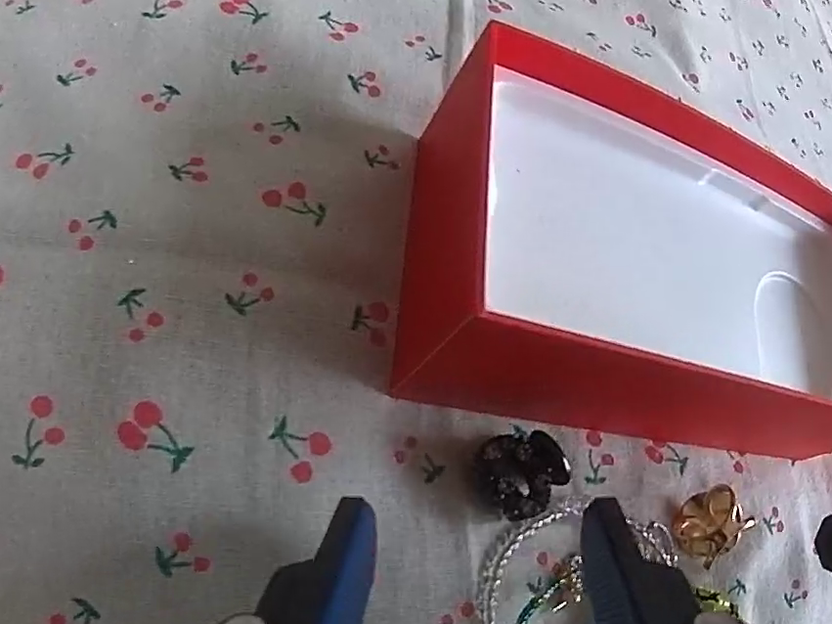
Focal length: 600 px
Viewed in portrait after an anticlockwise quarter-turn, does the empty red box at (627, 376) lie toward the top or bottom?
top

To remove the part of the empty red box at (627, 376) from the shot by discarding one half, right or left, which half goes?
right

